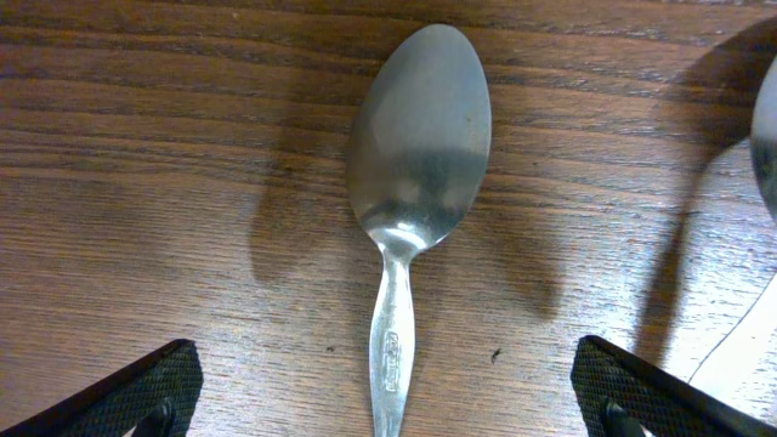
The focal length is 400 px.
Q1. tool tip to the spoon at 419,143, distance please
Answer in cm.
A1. 5.2 cm

